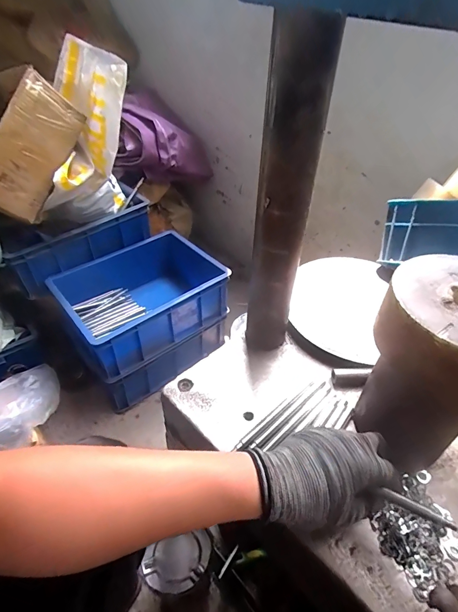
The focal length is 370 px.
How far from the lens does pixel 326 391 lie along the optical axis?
0.52 meters

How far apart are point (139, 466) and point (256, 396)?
215 mm

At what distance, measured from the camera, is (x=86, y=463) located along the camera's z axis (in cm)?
34.0

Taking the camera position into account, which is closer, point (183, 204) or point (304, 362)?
point (304, 362)

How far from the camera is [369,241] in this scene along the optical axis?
40.24 inches

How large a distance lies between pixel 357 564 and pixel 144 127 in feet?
3.72

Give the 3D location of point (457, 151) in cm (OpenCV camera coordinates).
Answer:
(48.6, -32.8, 78.7)

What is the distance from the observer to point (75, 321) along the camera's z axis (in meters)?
0.86

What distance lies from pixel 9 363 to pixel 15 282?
234mm

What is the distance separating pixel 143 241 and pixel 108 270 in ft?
0.42

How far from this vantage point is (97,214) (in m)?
1.02

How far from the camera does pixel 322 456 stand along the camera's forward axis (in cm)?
36.4

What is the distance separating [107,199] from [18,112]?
11.35 inches

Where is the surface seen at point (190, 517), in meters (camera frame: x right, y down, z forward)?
(-0.036, 0.196, 0.343)

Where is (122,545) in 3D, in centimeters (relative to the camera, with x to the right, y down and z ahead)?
(-9.6, 21.7, 33.6)

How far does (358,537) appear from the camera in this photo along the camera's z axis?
0.40 meters

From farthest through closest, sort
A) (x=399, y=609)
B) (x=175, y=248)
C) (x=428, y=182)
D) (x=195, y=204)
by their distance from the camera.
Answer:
(x=195, y=204) > (x=175, y=248) > (x=428, y=182) > (x=399, y=609)

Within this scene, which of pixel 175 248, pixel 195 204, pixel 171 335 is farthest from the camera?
pixel 195 204

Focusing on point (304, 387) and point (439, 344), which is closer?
point (439, 344)

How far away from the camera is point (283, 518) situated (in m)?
0.34

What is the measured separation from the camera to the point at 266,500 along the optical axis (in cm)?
34.3

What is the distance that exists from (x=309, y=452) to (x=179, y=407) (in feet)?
0.66

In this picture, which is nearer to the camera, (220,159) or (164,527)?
(164,527)
